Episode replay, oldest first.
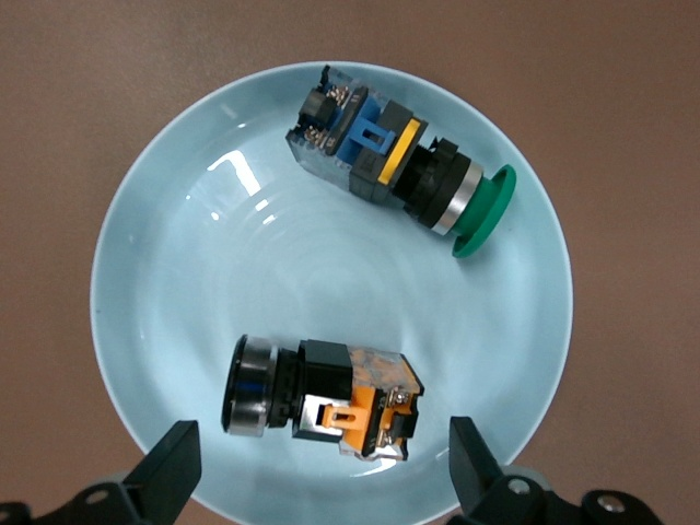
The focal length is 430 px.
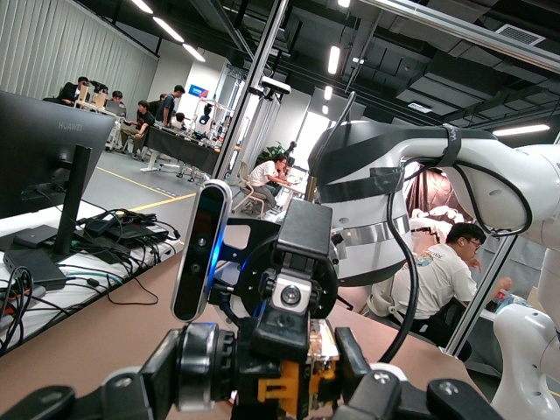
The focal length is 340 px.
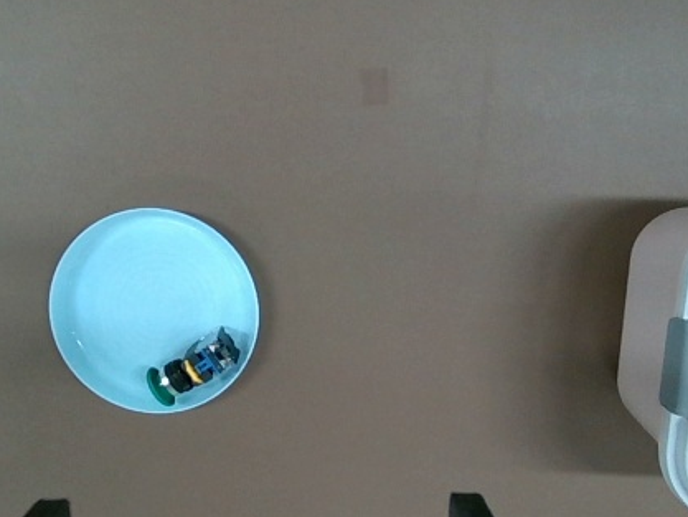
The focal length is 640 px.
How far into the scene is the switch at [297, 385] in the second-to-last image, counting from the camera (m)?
0.126 meters.
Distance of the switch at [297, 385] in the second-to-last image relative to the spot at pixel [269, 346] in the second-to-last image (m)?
0.018 meters.
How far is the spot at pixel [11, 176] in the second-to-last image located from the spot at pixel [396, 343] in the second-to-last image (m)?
0.930 meters.
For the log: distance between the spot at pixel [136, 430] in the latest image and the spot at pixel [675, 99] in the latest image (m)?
0.560 meters.
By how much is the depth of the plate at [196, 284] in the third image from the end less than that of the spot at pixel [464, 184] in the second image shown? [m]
0.263 meters.
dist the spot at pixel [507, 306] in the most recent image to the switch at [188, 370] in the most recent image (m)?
0.286 meters.
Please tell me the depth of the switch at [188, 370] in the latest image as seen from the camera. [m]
0.539 meters.
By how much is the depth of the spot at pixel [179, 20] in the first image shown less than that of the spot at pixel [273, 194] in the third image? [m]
0.377 meters.
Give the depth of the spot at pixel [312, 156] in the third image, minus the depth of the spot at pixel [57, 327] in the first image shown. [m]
0.368 meters.
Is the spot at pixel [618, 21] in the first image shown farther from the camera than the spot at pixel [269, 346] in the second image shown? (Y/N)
Y.
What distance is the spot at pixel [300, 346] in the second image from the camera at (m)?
0.127 meters.
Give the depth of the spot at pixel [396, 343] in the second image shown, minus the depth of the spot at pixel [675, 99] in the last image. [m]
-0.265 meters.
